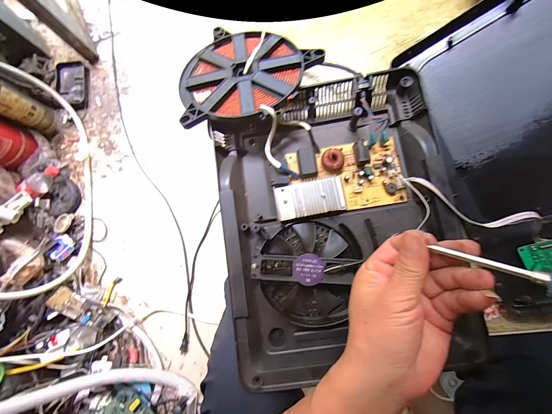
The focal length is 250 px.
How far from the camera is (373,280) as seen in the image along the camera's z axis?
0.226 metres

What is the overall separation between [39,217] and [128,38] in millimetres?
723

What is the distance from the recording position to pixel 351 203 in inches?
12.84

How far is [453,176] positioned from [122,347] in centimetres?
96.8

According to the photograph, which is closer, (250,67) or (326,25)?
(250,67)

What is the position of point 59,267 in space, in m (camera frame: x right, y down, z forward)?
(-0.700, 0.196, 0.805)

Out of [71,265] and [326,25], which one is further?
[71,265]

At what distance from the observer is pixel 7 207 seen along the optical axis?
0.708 meters

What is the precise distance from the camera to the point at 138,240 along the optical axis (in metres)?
0.847

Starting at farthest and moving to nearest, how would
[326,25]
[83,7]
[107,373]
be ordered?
[83,7]
[107,373]
[326,25]

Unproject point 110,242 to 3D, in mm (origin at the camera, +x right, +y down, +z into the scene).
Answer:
(-560, 121, 844)

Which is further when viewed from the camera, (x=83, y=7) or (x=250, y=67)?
(x=83, y=7)

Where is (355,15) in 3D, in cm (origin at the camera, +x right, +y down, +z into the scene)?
(12.4, -29.8, 38.7)

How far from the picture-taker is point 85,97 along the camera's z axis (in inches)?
35.62

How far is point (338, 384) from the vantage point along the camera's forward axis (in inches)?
8.18

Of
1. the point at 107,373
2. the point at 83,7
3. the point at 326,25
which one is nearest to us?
the point at 326,25

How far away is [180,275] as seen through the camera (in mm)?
813

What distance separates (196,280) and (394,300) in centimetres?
73.0

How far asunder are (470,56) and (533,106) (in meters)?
0.094

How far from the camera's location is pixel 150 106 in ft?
3.086

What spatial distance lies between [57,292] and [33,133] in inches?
21.16

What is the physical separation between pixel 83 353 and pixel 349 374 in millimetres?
903

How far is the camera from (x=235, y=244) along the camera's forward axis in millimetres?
303
